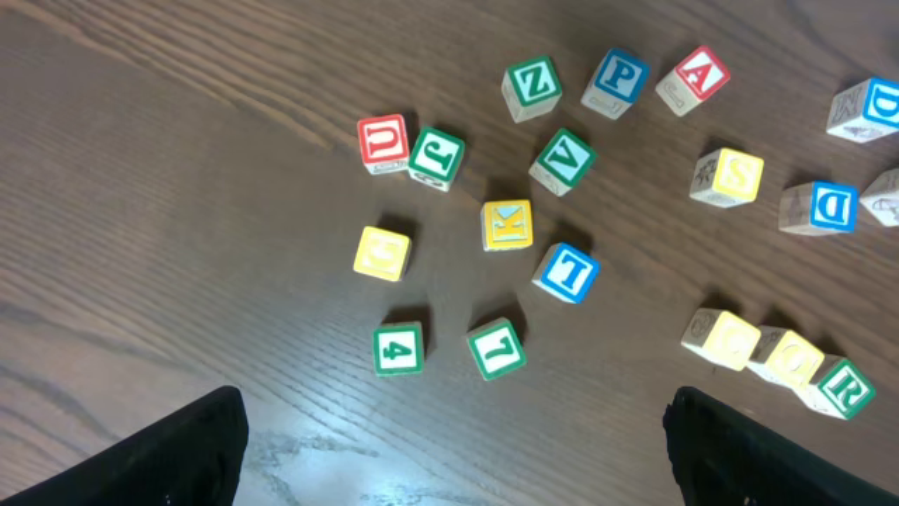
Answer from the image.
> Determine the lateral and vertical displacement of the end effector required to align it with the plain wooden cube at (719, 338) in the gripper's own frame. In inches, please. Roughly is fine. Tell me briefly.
Shift 7 inches to the right and 4 inches down.
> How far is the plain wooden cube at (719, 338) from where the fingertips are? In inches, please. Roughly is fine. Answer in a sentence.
The gap between the jaw tips and the plain wooden cube at (719, 338) is about 10 inches.
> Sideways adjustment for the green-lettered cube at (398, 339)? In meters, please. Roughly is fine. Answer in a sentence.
The side offset from the fingertips to the green-lettered cube at (398, 339) works out to 0.03 meters to the left.
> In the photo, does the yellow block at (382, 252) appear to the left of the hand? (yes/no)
Yes
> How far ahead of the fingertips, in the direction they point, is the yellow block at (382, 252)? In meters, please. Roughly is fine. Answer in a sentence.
The axial distance from the jaws to the yellow block at (382, 252) is 0.19 meters.
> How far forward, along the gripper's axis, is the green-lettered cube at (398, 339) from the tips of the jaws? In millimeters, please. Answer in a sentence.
Along the tool axis, the green-lettered cube at (398, 339) sits beyond the tool tip by 166 millimeters.
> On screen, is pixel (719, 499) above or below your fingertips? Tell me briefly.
Pixel (719, 499) appears below the fingertips in the picture.
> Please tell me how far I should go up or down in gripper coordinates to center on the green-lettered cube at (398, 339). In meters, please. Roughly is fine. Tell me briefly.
Go 0.10 meters down.
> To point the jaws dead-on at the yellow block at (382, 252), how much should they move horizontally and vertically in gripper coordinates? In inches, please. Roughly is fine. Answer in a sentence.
It's 2 inches to the left and 2 inches down in the gripper's frame.
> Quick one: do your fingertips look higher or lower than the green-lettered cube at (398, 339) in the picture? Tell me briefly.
In the picture, the fingertips appear lower than the green-lettered cube at (398, 339).
